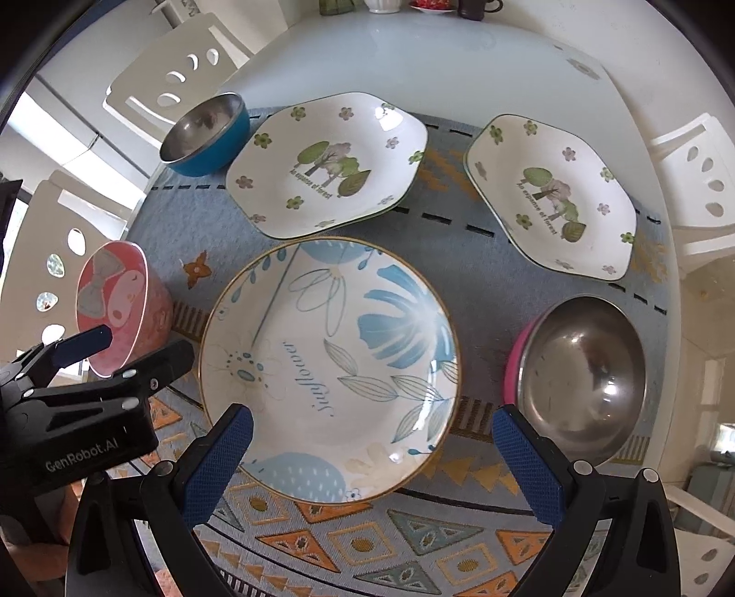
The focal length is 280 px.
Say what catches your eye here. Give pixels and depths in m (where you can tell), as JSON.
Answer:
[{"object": "pale glass table", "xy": [414, 60]}, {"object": "patterned blue mat", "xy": [322, 541], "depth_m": 0.191}, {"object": "round plate", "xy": [328, 362], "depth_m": 0.213}]

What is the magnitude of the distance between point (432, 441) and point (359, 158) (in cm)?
26.0

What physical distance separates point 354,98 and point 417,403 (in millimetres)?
311

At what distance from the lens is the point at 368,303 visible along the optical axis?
21.7cm

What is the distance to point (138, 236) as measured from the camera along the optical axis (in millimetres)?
295

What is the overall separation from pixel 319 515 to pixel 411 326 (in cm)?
17.5

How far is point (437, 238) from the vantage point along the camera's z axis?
232mm

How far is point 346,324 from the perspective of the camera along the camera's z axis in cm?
21.6

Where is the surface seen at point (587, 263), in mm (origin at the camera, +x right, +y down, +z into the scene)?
(195, -55, 197)

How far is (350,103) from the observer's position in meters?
0.240

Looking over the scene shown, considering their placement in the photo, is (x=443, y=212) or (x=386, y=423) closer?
(x=386, y=423)

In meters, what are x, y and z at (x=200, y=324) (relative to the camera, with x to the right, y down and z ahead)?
(-0.171, -0.001, 0.246)

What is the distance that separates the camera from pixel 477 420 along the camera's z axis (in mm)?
200

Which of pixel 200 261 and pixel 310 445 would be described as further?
pixel 200 261

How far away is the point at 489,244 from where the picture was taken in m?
0.226

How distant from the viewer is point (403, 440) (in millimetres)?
190

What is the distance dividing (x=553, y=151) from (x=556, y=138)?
18 millimetres

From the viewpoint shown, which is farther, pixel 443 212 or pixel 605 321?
pixel 443 212
